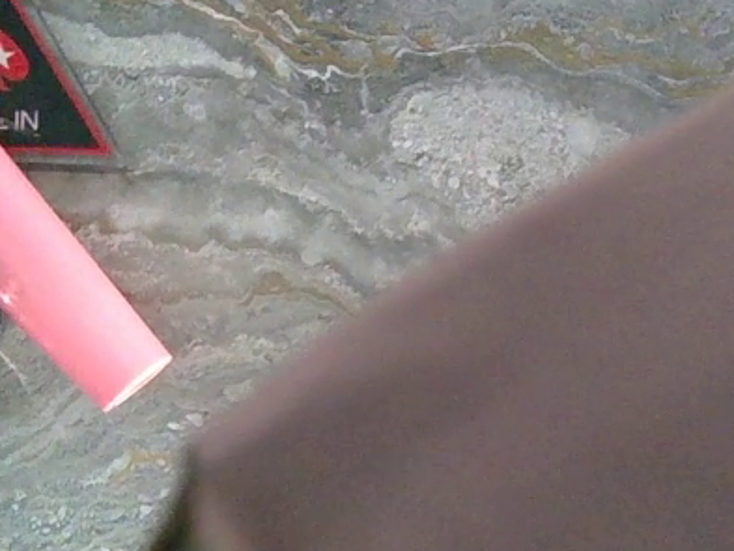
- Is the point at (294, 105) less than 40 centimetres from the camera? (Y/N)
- Y
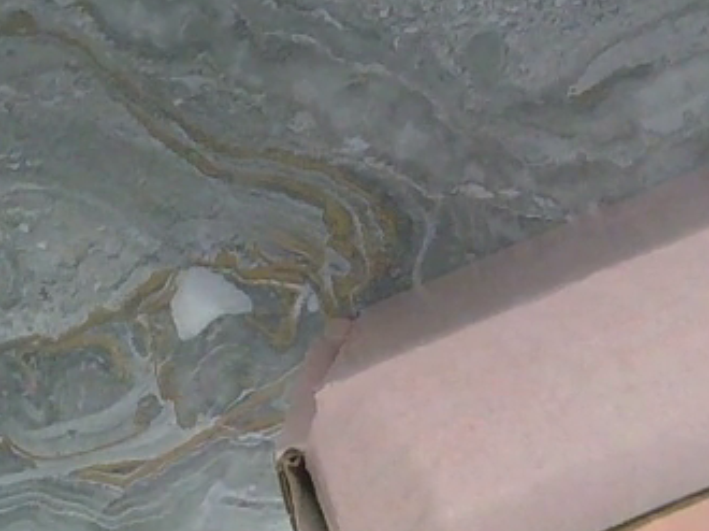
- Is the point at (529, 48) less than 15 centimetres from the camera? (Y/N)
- N
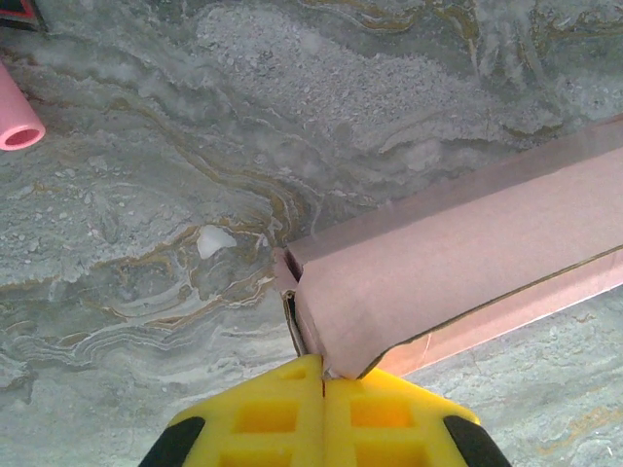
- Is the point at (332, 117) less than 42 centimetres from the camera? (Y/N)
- Y
